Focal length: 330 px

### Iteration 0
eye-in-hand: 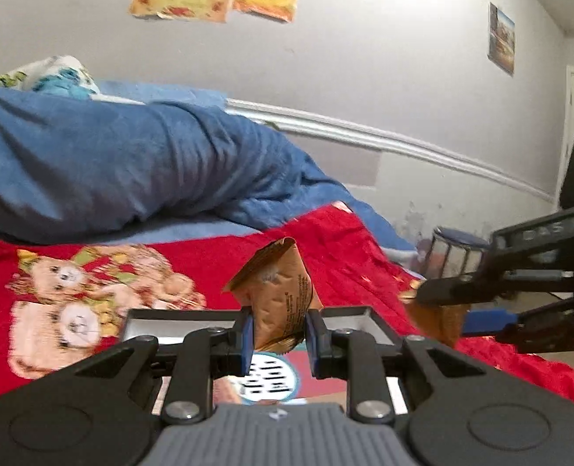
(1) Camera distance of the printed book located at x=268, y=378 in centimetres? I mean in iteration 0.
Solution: It's about 32.0 cm away.

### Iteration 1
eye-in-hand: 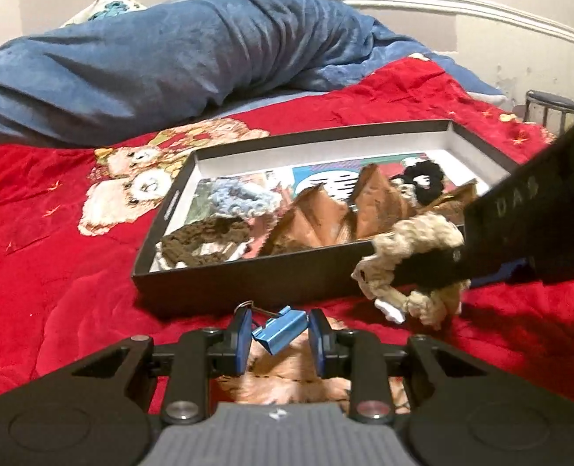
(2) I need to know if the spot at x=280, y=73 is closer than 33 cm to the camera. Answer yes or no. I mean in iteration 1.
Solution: No.
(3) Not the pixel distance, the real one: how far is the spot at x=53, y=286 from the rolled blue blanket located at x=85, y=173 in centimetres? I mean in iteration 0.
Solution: Estimated: 22.7 cm.
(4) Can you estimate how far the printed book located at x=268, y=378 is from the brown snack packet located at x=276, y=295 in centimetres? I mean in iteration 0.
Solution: Looks like 22.0 cm.
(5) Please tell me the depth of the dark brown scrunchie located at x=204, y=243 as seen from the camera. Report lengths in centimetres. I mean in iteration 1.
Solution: Approximately 24.3 cm.
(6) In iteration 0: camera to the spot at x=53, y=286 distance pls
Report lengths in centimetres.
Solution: 38.7 cm, roughly.
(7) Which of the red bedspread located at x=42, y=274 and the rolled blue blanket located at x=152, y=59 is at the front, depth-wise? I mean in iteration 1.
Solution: Should be the red bedspread.
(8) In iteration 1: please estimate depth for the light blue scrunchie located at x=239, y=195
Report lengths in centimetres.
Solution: About 26.6 cm.
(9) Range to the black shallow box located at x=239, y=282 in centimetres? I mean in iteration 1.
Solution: The camera is 19.0 cm from the black shallow box located at x=239, y=282.
